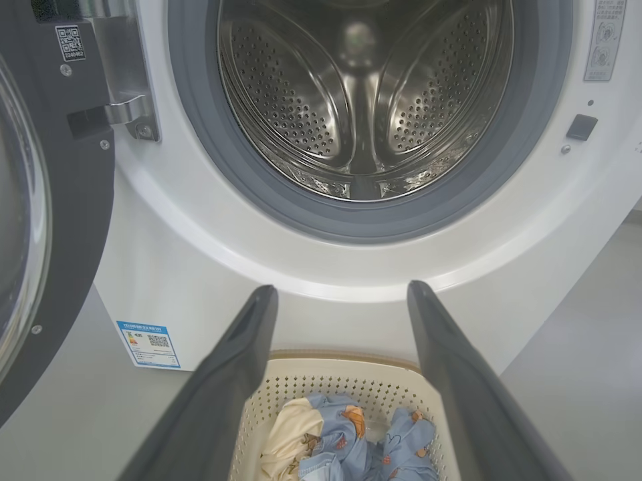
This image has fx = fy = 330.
The spot at column 73, row 212 or the spot at column 554, row 179: which one is nearer the camera? The spot at column 73, row 212
how far away is the washing machine door near column 77, row 234 from the spot at column 205, row 103 0.14 metres
camera distance: the washing machine door near column 77, row 234 less than the spot at column 322, row 322? True or false? True
Camera distance of the spot at column 205, row 103? 0.27 metres
At what distance from the camera does the spot at column 373, row 191 appear? 0.36 metres
